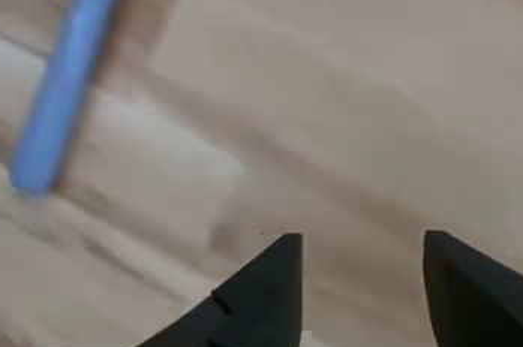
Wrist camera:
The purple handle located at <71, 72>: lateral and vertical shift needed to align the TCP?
left: 10.3 cm; up: 2.6 cm
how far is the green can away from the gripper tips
not found
